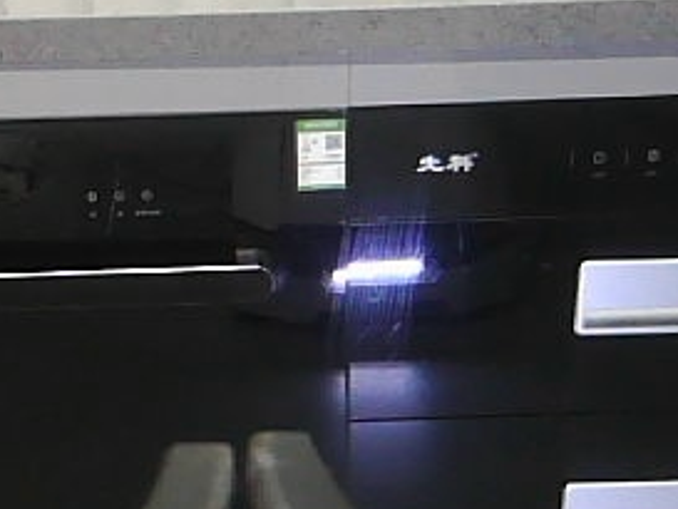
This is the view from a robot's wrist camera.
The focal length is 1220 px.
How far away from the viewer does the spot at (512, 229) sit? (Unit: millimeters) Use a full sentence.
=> In this image, the depth of the spot at (512, 229) is roughly 1138 millimeters.
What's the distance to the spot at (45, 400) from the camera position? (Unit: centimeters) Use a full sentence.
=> From where the picture was taken, the spot at (45, 400) is about 115.3 centimeters away.
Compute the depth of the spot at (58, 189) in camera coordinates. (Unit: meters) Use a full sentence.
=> Measured from the camera, the spot at (58, 189) is 1.079 meters away.
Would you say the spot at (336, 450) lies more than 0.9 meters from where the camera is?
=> yes
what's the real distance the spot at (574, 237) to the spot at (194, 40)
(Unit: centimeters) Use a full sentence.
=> The direct distance between the spot at (574, 237) and the spot at (194, 40) works out to 38.8 centimeters.
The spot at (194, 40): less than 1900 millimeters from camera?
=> yes
